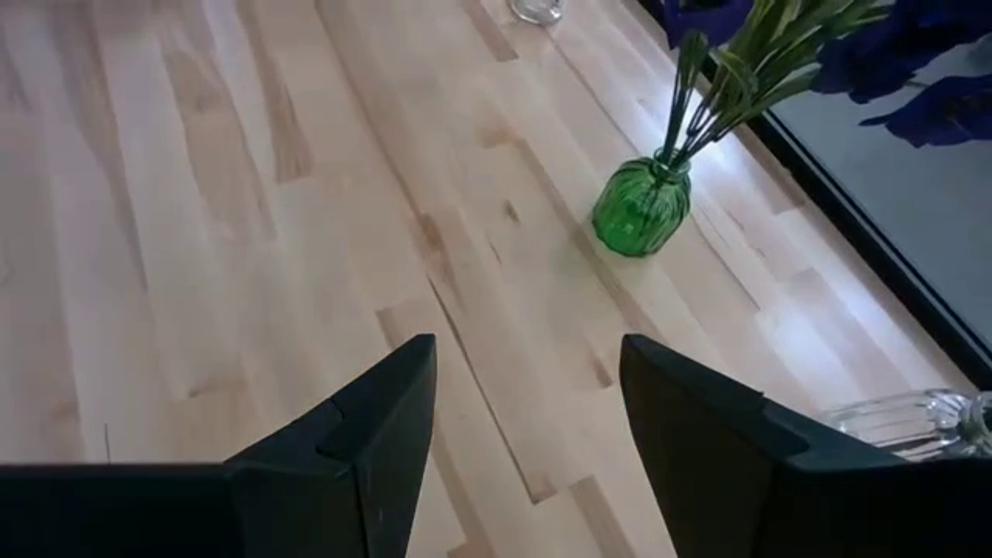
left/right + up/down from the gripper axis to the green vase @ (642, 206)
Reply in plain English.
The sideways and vertical offset from the gripper's axis to the green vase @ (642, 206) is 9.7 cm to the right and 2.7 cm down.

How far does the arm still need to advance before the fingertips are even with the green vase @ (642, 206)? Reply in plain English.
The fingertips would come level with the green vase @ (642, 206) after a forward move of 26.3 cm.

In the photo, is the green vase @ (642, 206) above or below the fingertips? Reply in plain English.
In the photo, the green vase @ (642, 206) is above the fingertips.

